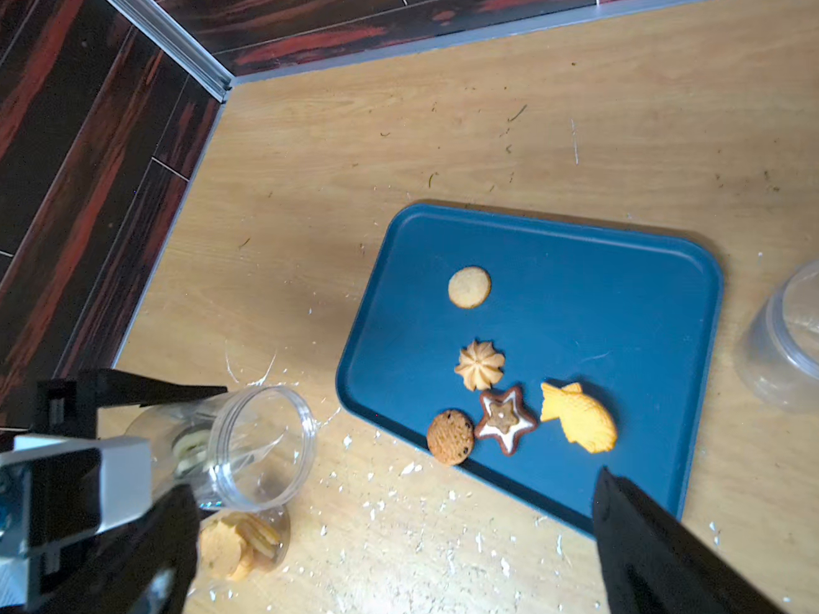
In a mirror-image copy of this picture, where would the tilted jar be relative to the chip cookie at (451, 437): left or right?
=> right
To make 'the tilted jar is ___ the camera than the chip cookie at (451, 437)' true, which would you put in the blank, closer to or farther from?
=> closer to
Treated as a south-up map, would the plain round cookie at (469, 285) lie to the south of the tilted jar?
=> yes
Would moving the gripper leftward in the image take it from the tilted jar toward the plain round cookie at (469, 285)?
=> no
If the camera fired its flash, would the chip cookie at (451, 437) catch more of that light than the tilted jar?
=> no
